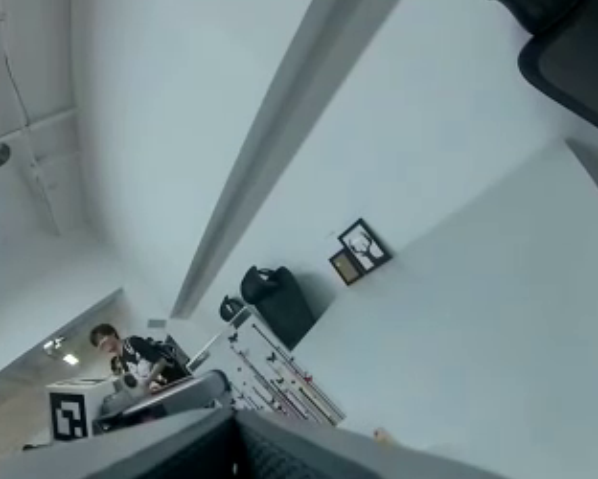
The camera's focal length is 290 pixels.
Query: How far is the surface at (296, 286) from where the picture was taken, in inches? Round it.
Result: 52 in
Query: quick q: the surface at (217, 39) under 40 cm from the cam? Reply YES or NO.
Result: NO
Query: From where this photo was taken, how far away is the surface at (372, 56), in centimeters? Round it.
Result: 82 cm
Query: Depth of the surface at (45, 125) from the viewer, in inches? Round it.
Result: 65 in
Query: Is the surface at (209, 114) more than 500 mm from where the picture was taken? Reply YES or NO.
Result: YES
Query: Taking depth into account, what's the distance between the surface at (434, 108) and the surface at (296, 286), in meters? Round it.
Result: 0.90 m
